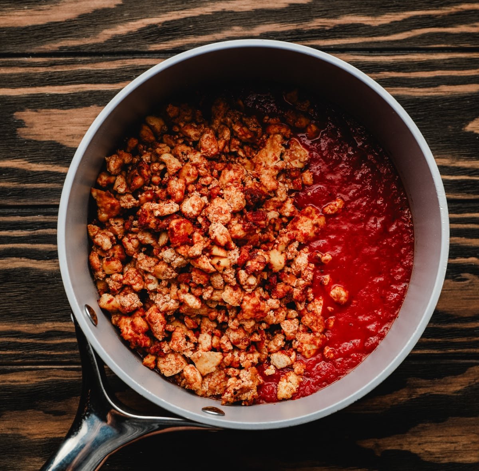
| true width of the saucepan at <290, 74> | 7.7 inches |
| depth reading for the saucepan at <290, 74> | 12.8 inches |
